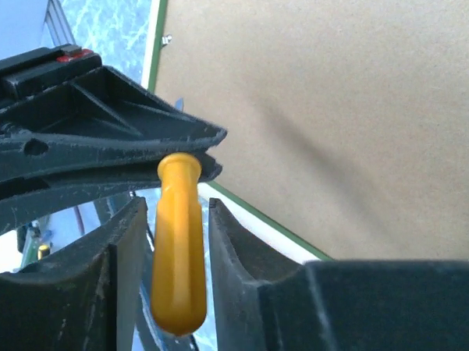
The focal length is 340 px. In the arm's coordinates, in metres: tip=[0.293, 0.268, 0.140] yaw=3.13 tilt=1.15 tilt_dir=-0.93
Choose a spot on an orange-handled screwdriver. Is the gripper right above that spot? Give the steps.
Orange-handled screwdriver: at (177, 278)
Spot straight below the gripper: (325, 185)
Offset right in the picture ≈ 0.037 m, ignoring height (the point only appears left of the landing spot because of the viewpoint)
Offset up in the picture ≈ -0.015 m
Picture right, in the arm's axes = (cos(yaw), sin(yaw)) = (cos(3.13), sin(3.13)) = (-1.000, 0.012)
Picture up, in the arm's axes = (-sin(yaw), cos(yaw)) = (-0.012, -1.000)
Move = offset right × picture right + offset up × picture up = 0.037 × (-1.000, 0.012) + (-0.015) × (-0.012, -1.000) = (-0.037, 0.015) m
Goal = tip + move = (0.293, 0.268) + (-0.037, 0.015) = (0.256, 0.283) m
Length of the move = √((-0.037)² + 0.015²) = 0.040 m
Lined up (within 0.02 m)? 0.040 ≥ 0.02, so no
